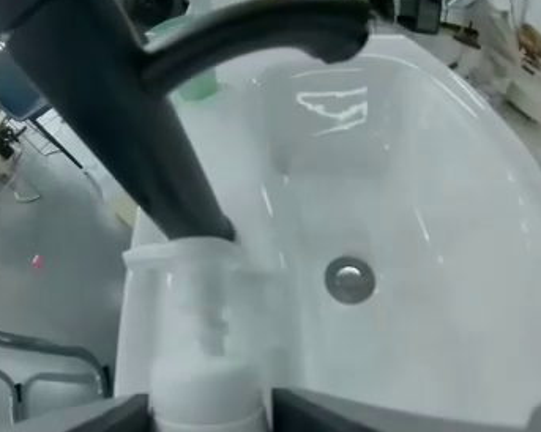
Q: Is the camera more than 19 cm away from point (130, 150)?
A: no
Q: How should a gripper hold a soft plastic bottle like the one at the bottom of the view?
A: Grip it gently around its body and keep it upright, so it isn't crushed or spilled.
Q: Find the depth of point (256, 194).
A: 18.7 cm.
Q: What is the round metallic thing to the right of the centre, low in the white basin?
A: It is the sink's drain.
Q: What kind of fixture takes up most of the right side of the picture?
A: A glossy white sink basin fills most of the right side.
Q: Which is closest to the camera between point (46, 319) and the dark faucet seen at (145, 114)?
A: That would be the dark faucet seen at (145, 114).
Q: distance between point (384, 120) and the dark faucet seen at (145, 114)?
A: Approximately 34.3 cm.
